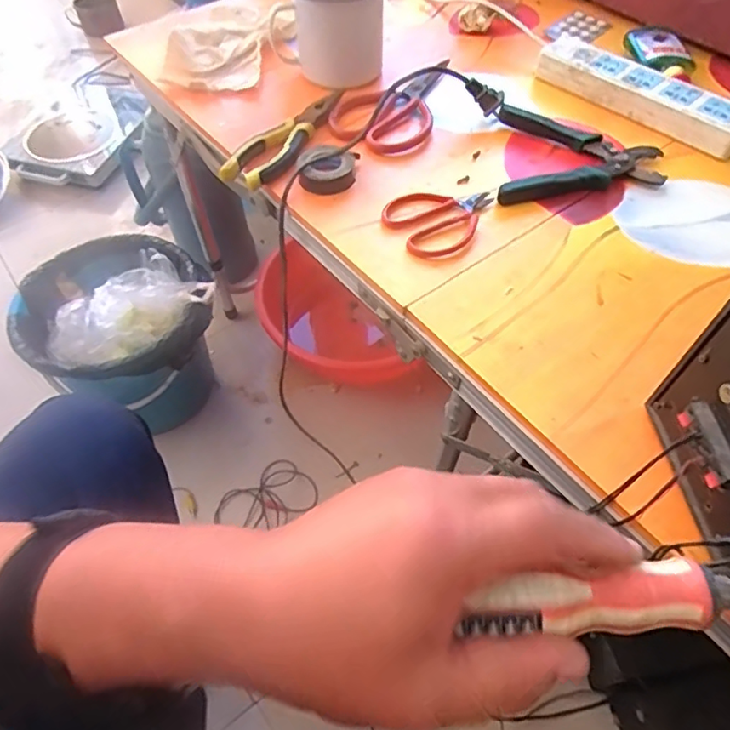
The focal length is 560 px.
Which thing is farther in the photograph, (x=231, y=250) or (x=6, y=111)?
(x=6, y=111)

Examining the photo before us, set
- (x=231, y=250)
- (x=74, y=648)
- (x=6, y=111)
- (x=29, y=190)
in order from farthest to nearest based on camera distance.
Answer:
(x=6, y=111), (x=29, y=190), (x=231, y=250), (x=74, y=648)

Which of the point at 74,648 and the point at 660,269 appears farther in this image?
the point at 660,269

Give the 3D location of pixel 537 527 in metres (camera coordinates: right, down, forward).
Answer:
(0.058, 0.055, 0.188)

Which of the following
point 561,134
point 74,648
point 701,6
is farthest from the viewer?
point 701,6

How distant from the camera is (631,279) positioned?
1.535ft

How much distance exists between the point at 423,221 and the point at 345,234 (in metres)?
0.07

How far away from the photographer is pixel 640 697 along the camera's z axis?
0.67 metres

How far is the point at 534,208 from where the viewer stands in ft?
1.69

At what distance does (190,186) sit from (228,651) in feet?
2.73

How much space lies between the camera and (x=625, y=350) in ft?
1.40

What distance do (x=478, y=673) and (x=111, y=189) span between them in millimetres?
1477

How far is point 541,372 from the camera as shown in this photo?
41.9 centimetres

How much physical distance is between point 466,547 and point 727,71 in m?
0.73

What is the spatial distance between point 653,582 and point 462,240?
34.7 centimetres

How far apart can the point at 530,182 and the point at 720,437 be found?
0.954 feet

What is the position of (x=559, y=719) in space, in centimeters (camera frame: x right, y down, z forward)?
(26.0, 47.4, 75.0)

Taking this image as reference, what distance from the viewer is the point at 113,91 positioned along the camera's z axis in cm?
177.5

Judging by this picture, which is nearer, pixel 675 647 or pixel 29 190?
pixel 675 647

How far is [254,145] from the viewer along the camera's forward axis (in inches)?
22.17

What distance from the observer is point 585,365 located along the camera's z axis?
42.1cm

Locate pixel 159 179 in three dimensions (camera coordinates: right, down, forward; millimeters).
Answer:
(-369, -333, 1009)

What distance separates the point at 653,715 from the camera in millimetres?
662
